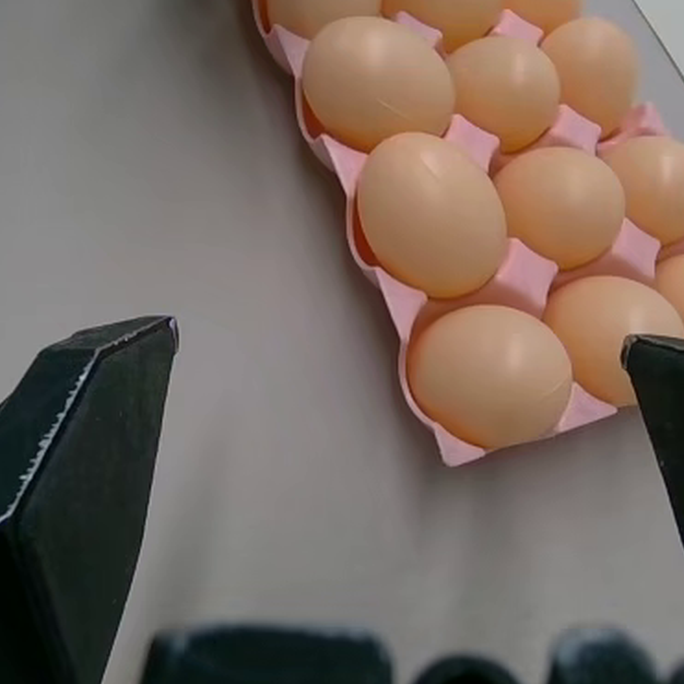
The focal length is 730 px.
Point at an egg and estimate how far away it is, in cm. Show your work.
Position in the image: (485, 367)
Edges: (408, 377), (570, 377)
Size in pixels = 570 - 408 = 162 px
Real size ≈ 4.3 cm
Depth = focal length × real size / size in pixels = 730 × 4.3 / 162 = 19.4 cm
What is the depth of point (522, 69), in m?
0.235
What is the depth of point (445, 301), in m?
0.209
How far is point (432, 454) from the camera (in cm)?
21.5
